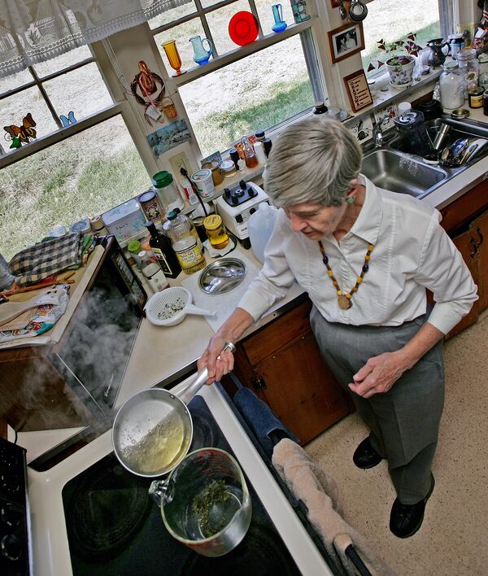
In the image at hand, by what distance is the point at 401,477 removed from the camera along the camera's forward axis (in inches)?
63.2

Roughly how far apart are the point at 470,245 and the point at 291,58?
1242 millimetres

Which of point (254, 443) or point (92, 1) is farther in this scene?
point (92, 1)

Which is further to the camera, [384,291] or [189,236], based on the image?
[189,236]

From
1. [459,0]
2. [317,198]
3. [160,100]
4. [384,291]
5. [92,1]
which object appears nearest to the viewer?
[317,198]

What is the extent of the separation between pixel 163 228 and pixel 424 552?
1623mm

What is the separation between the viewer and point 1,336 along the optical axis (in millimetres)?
1195

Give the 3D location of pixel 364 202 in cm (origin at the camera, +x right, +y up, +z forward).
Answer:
(31, 22, 109)

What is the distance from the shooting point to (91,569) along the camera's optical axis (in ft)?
3.21

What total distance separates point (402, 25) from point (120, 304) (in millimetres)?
2141

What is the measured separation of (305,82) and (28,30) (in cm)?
134

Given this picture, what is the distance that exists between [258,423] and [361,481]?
0.97 m

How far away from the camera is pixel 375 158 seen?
2.16 metres

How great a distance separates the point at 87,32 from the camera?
142 cm

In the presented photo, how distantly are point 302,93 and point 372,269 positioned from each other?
1447 mm

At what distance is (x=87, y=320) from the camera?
1329 mm

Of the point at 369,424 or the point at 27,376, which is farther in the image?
the point at 369,424

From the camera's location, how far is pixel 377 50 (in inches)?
91.0

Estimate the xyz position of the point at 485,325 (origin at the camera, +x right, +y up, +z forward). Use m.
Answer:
(1.25, -0.19, 2.19)

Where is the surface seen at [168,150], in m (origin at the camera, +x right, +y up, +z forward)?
(-0.34, 0.62, 1.91)

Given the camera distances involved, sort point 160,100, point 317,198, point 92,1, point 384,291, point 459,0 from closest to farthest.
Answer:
point 317,198
point 384,291
point 92,1
point 160,100
point 459,0

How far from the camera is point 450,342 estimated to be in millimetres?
2166

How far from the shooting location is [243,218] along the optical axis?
1768 mm
